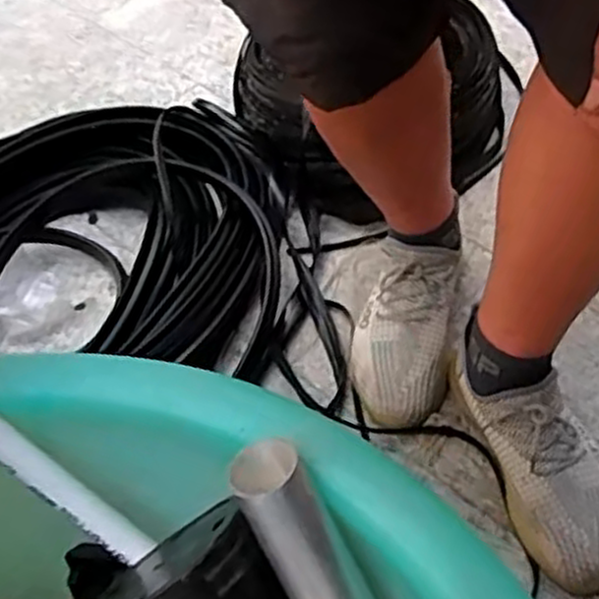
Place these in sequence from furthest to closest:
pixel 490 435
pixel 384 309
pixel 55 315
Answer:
pixel 55 315 → pixel 384 309 → pixel 490 435

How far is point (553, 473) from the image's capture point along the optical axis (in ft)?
2.340

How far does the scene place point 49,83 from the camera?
4.304 feet

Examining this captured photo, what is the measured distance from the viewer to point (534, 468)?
0.713 metres

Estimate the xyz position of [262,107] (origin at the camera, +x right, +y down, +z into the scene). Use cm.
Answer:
(-4.6, -26.2, 107.2)

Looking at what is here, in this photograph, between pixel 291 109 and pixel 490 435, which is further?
pixel 291 109

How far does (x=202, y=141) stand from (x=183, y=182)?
0.066 m

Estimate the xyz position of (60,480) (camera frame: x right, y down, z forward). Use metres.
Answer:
(-0.067, 0.052, 0.238)

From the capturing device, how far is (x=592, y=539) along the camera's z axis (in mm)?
699

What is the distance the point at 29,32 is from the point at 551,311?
3.754 feet

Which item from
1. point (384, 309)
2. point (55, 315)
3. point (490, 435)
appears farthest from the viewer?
point (55, 315)

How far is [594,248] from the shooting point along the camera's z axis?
1.936 ft

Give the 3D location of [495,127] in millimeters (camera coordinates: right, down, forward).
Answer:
(287, -252, 1094)

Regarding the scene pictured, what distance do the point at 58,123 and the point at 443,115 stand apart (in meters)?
0.626

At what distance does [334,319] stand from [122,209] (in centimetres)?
34.7

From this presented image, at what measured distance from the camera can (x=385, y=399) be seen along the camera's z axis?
0.845m

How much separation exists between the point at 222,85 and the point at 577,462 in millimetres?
835

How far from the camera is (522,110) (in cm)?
55.8

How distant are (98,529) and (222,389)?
5.8 cm

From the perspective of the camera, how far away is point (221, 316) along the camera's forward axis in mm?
911

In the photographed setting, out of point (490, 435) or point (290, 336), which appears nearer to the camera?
point (490, 435)

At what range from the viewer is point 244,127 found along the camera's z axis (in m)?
1.103

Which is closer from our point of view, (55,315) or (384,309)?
(384,309)
